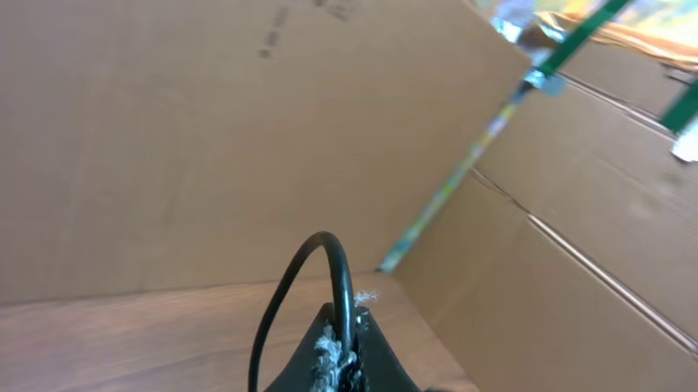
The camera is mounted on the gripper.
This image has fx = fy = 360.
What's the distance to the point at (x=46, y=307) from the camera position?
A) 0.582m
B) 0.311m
A)
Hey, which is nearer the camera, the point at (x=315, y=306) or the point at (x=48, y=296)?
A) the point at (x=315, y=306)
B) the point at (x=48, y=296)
B)
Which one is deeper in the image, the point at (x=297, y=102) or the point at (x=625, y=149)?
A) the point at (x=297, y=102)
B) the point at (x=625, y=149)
B)
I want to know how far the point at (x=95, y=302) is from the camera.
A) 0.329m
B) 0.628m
B)
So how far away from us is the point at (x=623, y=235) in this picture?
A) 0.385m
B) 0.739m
B)
